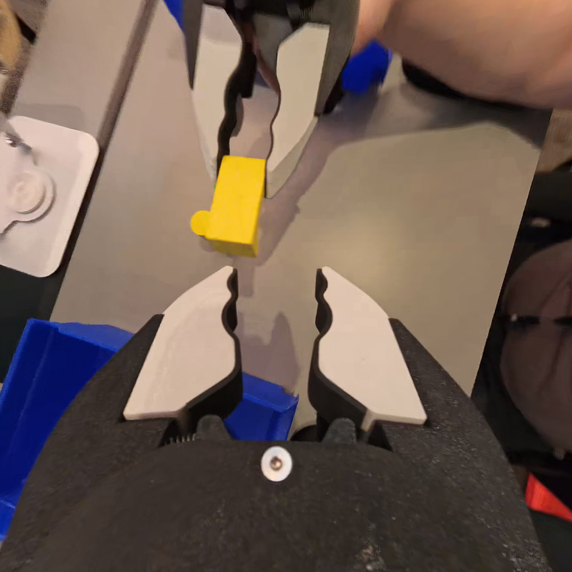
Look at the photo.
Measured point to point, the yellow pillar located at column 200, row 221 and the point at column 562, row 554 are 29 inches apart.
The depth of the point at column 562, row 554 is 16 inches.
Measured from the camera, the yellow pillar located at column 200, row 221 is 12 inches away.
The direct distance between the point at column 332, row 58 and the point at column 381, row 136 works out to 10 inches.
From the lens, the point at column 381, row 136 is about 14 inches away.
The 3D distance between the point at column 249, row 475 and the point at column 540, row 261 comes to 22 inches.
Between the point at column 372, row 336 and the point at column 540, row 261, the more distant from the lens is the point at column 540, row 261.
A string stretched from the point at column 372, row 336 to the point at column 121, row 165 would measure 17 inches.
